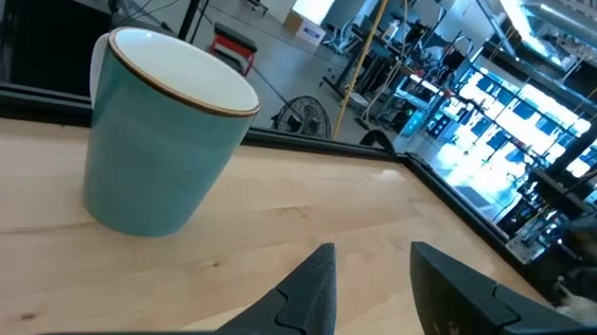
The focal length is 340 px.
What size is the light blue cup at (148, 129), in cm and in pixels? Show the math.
Physical span ≈ 14.2 cm
Opposite edges: (99, 222), (192, 47)
Span in the image = sqrt((192 - 99)^2 + (222 - 47)^2) = 198 px
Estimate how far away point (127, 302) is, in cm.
21.0
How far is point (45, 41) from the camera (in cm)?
129.0
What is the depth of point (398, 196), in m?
0.624
